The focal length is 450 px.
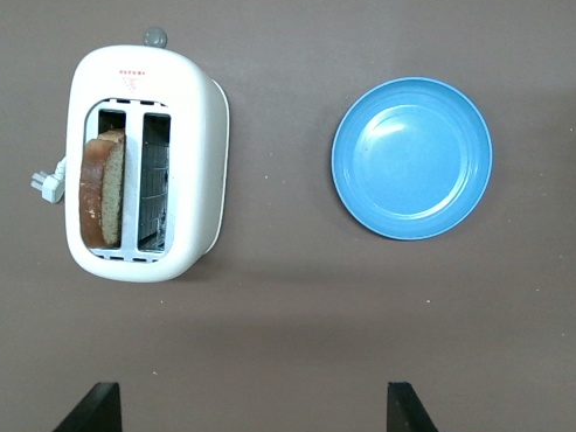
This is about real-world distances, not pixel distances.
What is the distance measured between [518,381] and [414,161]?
33.7cm

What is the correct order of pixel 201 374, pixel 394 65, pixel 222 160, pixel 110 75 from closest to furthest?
pixel 110 75
pixel 222 160
pixel 394 65
pixel 201 374

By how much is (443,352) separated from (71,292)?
1.645ft

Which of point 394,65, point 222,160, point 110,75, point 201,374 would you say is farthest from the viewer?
point 201,374

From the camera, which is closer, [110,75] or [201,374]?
[110,75]

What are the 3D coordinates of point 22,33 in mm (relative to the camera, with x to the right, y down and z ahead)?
(-326, -225, 552)

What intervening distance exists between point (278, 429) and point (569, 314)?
1.389 ft

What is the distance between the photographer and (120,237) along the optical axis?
1.387ft

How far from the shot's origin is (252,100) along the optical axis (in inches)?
22.29

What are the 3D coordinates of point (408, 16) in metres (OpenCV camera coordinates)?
(0.148, -0.245, 0.558)

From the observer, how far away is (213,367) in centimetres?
60.5

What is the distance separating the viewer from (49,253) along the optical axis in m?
0.583

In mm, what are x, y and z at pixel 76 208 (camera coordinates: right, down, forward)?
(-194, -7, 412)

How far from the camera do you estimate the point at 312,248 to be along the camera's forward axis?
58.9 cm

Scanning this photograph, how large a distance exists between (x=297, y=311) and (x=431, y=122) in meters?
0.296

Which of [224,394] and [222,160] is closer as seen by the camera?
[222,160]

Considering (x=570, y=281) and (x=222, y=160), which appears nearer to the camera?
(x=222, y=160)

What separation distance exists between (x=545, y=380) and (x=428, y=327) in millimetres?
182

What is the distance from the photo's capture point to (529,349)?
61.0 centimetres

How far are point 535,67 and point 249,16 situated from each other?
1.191 ft

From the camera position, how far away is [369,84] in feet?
1.859

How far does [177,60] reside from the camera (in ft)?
1.332

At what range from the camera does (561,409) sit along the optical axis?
621 millimetres
